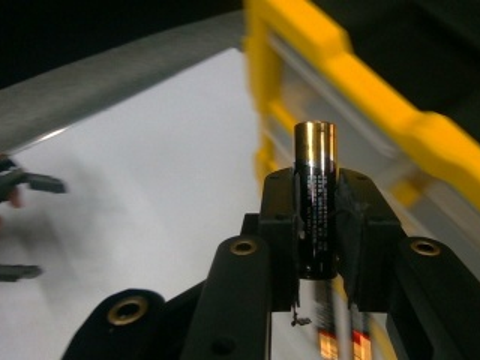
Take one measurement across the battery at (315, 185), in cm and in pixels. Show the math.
Actual size: about 4.6 cm
Edges: (315, 122), (315, 279)
Size in the image = 279 - 122 = 157 px
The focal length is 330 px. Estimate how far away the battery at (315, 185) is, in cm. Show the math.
Depth = focal length * actual size / size in the image = 330 * 4.6 / 157 = 9.7 cm
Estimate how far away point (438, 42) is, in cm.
17.4
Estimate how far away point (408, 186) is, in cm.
23.2
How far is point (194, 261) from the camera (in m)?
0.421
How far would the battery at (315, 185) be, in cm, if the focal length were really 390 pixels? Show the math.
Depth = focal length * actual size / size in the image = 390 * 4.6 / 157 = 11.4 cm
